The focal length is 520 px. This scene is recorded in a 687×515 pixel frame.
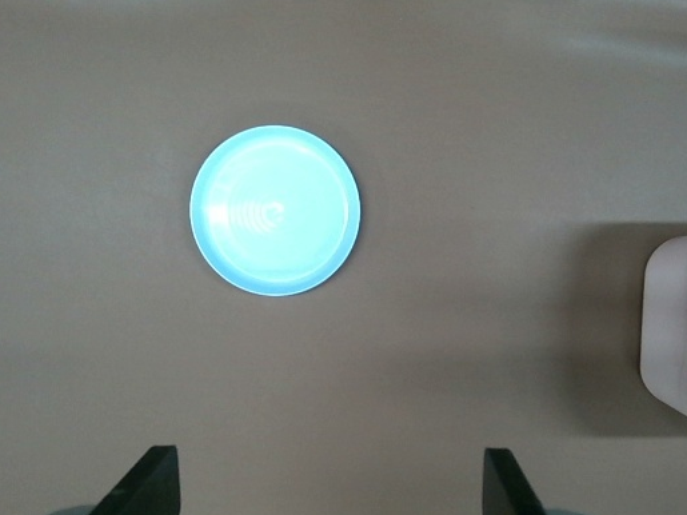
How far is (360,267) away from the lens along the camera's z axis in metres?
0.59

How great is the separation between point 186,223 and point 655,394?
0.57m

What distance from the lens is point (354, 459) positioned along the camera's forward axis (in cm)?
59.7

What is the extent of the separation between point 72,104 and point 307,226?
0.29 m

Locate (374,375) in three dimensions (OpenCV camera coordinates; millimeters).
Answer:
(36, 137, 595)

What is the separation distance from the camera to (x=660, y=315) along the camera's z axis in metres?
0.55

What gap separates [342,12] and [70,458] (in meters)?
0.59

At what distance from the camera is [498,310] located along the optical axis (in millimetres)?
596

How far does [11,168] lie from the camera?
22.96 inches

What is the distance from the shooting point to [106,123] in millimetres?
584

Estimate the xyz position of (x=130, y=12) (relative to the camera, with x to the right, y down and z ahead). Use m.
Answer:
(-0.232, -0.267, 0.582)

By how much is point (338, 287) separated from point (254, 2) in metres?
0.33

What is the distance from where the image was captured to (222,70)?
58.5 centimetres

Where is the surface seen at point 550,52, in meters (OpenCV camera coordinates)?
(0.237, -0.234, 0.591)

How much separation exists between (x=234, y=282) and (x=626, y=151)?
1.561ft

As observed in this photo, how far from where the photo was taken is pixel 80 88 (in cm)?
58.3

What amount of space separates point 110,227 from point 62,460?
0.899 feet

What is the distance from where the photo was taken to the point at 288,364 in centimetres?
59.3
